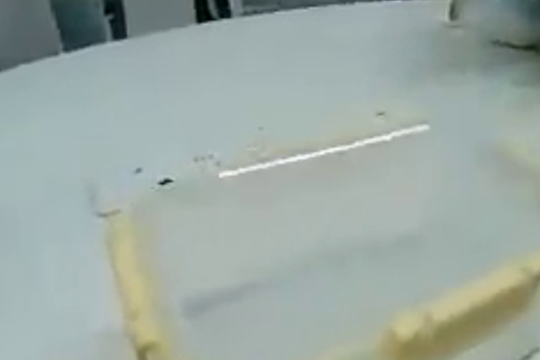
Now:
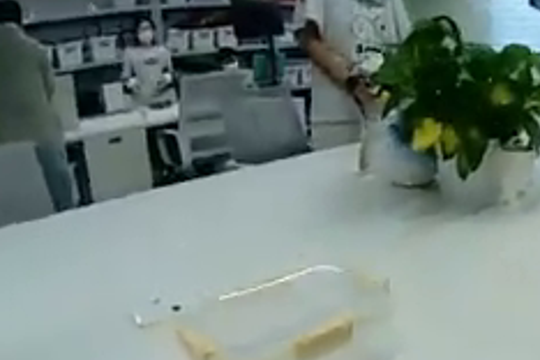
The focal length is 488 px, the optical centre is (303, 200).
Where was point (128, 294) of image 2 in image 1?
[99, 156]
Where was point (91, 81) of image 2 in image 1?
out of view
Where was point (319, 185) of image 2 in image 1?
[396, 34]
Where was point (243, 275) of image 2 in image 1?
[283, 136]
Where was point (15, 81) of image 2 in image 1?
out of view
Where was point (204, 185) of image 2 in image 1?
[245, 24]
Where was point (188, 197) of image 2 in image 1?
[221, 34]
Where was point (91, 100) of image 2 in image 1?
out of view
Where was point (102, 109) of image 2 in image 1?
out of view
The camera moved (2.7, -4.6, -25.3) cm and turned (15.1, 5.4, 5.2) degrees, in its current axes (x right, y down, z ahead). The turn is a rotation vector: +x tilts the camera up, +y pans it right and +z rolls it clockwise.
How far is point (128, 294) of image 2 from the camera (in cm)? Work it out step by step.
Match in image 1: (99, 156)
Lens distortion: too large to triangulate
Depth by eye ≈ 62.6 cm
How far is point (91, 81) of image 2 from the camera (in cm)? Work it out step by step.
Match in image 1: out of view, so can't triangulate
Depth by eye ≈ 495.5 cm
